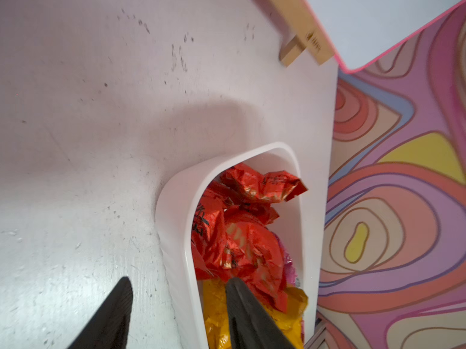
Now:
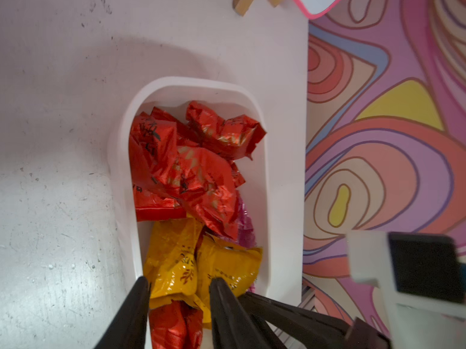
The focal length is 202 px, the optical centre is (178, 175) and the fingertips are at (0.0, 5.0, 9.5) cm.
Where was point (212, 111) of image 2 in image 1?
[254, 171]
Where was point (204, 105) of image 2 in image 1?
[246, 165]
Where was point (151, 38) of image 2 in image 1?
[214, 90]
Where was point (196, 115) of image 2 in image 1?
[238, 176]
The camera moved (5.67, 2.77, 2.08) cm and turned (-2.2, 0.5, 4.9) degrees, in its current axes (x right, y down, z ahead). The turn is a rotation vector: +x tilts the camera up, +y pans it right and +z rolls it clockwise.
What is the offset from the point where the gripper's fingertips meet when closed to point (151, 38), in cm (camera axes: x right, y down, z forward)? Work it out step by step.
In image 1: (214, 90)
Lens distortion: small
Without the rotation = (214, 90) rotated by (2.2, -0.5, -4.9) degrees = (205, 78)
Parallax in x = 205 - 151 = 54 px
Pixels from centre = 205 - 178 = 27 px
Depth = (focal length * move right - pixels from centre * move ahead) / parallax = (202 * 5.67 - 27 * 2.08) / 54 = (1145.34 - 56.16) / 54 = 1089.18 / 54 = 20.2 cm
Right of the camera: about -2.7 cm
Down from the camera: about -12.9 cm
From the fingertips = (right, down, depth) - fingertips = (-2.7, -12.9, 20.2) - (0.0, 5.0, 9.5) = (-2.7, -17.9, 10.7) cm
Between the fingers? no
